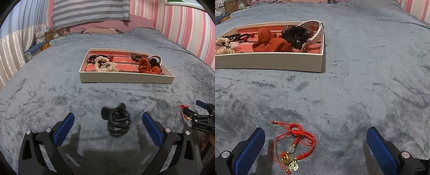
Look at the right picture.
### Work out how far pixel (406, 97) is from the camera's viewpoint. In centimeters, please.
18.4 centimeters

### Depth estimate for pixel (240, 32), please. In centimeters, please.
36.2 centimeters

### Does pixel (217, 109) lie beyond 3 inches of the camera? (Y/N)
Y

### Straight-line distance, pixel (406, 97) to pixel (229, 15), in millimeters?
2278 millimeters

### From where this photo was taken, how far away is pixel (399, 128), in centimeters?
14.4 centimeters

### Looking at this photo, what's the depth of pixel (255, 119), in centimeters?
13.3 centimeters

